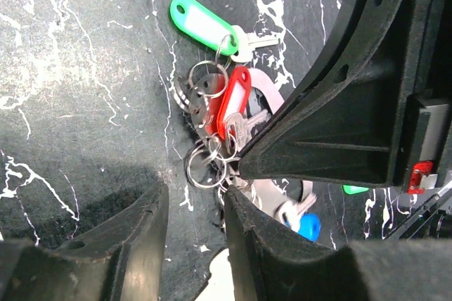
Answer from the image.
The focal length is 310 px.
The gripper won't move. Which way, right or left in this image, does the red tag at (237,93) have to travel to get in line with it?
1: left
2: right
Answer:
1
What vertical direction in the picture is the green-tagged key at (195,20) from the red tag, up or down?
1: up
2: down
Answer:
1
